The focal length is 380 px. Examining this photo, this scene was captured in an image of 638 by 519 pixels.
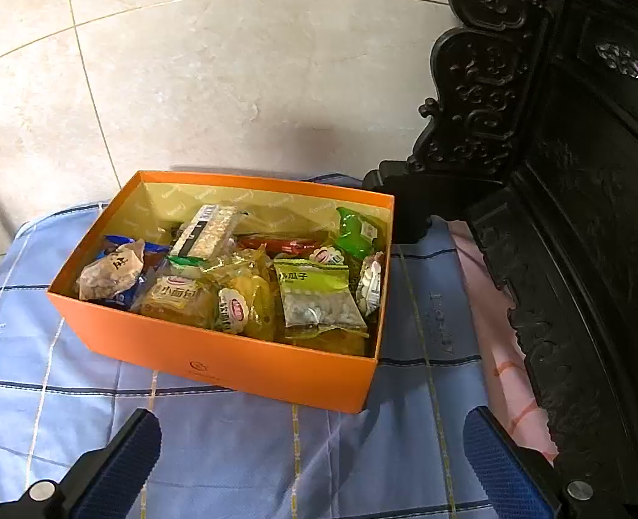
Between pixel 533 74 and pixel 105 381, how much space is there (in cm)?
58.5

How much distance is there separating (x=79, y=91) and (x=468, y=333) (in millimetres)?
587

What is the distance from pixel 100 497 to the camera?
0.185ft

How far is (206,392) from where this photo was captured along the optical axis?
352 millimetres

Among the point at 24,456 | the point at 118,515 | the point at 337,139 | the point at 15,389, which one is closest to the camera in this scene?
the point at 118,515

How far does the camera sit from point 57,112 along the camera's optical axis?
0.41 meters

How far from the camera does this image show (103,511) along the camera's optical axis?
56 millimetres

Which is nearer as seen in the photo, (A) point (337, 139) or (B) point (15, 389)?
(B) point (15, 389)

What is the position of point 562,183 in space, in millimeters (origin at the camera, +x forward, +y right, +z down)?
(340, 262, -89)

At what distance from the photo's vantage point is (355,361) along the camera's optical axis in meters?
0.27

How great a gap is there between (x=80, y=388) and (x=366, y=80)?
0.49 metres

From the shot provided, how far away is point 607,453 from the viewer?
0.22 m

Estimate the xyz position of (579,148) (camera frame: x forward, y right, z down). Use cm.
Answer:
(30.6, 26.4, -12.0)

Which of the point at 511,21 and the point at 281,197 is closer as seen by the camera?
the point at 511,21

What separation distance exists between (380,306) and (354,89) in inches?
10.97

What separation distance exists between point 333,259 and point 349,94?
0.22 metres

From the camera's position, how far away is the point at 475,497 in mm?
280

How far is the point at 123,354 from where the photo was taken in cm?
35.5

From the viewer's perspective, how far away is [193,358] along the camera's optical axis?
0.32m

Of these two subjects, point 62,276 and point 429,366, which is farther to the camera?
point 429,366

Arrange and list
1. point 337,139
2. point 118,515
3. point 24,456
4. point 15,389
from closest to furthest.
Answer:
1. point 118,515
2. point 24,456
3. point 15,389
4. point 337,139

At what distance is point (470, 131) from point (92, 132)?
0.50 m

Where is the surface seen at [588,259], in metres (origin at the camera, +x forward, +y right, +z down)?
(0.300, 0.263, -0.008)
